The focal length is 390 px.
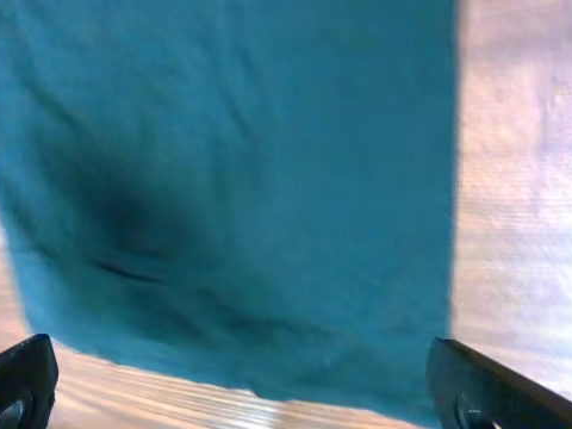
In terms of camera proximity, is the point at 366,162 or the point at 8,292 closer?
the point at 366,162

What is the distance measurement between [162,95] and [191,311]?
8.48 inches

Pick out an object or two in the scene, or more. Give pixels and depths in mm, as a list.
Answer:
- shirt (218, 179): 327 mm

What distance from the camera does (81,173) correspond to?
38.2cm

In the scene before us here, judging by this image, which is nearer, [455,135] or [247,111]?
[455,135]

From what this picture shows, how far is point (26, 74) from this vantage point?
36.1 cm

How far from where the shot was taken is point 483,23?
23.1cm

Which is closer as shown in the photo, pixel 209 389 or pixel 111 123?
pixel 111 123

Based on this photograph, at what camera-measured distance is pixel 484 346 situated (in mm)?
300

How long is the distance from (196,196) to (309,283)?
0.125 m

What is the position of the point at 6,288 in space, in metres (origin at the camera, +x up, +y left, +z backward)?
(-0.106, 0.395, -0.509)

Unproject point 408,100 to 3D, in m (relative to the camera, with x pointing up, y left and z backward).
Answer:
(0.074, -0.079, -0.258)

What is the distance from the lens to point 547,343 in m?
0.283

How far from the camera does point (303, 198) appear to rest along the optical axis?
30.7cm

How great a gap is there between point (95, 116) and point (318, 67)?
8.55 inches

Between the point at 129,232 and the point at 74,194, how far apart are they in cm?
7.7

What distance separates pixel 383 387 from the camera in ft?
1.129

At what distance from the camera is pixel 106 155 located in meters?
0.361
